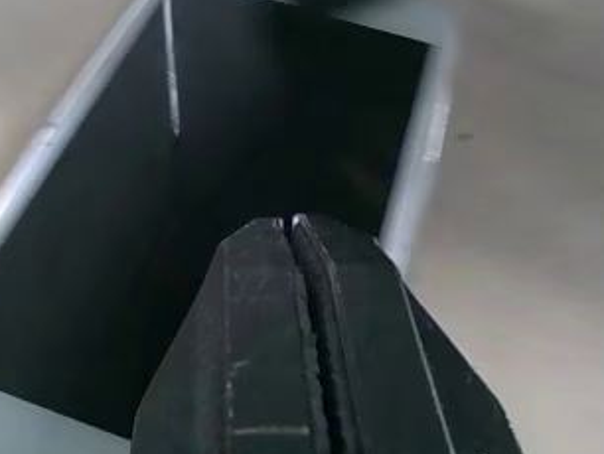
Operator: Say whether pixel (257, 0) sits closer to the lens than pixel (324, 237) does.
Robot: No.
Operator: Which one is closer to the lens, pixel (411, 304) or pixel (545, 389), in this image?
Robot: pixel (411, 304)
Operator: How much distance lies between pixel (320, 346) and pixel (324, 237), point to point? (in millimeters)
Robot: 18
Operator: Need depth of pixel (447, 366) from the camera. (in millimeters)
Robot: 68
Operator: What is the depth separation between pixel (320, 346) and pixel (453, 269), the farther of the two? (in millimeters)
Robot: 56
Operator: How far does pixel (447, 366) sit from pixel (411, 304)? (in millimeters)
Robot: 7
